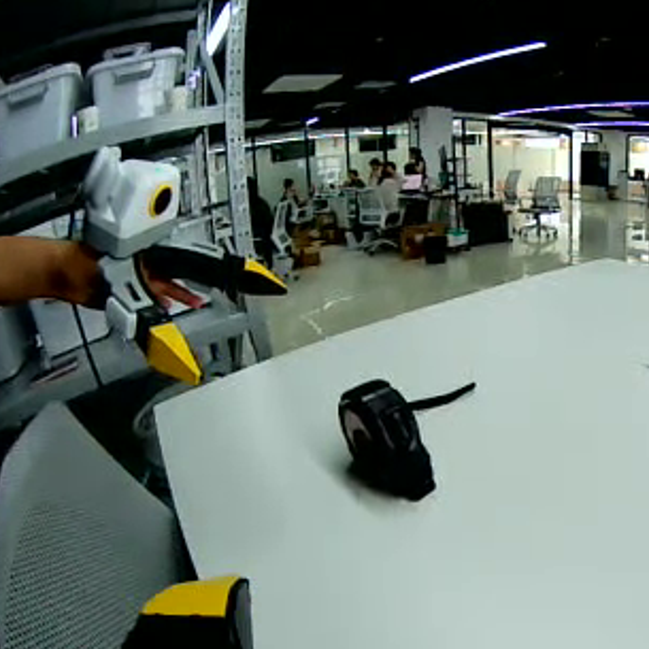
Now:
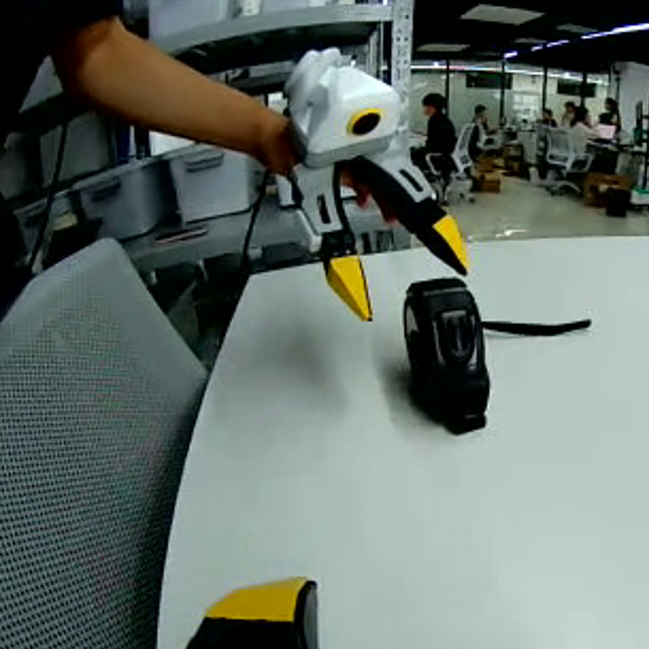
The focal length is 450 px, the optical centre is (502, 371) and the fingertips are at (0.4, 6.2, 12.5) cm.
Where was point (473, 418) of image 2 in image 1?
[427, 485]
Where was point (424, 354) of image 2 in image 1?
[374, 445]
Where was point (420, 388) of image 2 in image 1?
[373, 473]
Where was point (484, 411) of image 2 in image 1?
[432, 478]
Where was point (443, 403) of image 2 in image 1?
[399, 480]
